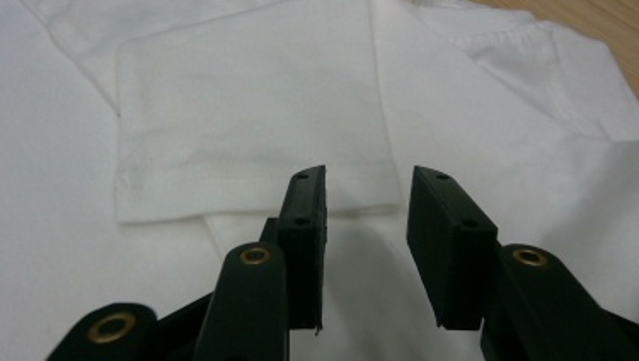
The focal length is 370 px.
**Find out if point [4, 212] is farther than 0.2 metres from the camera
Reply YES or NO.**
NO.

